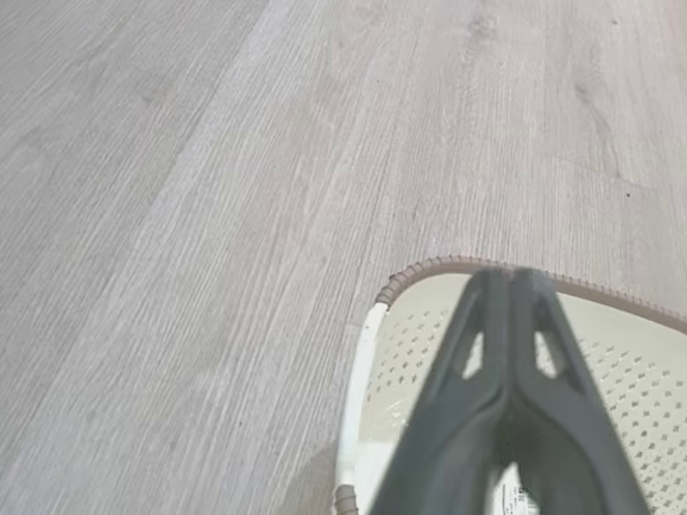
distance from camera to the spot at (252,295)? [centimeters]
I'd estimate 61 centimeters.
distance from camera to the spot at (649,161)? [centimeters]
I'd estimate 85 centimeters.
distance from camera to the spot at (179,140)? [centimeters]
I'd estimate 70 centimeters.
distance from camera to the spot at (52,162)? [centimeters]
I'd estimate 66 centimeters.
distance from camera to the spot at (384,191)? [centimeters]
I'd estimate 72 centimeters.
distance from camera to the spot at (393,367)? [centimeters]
I'd estimate 51 centimeters.
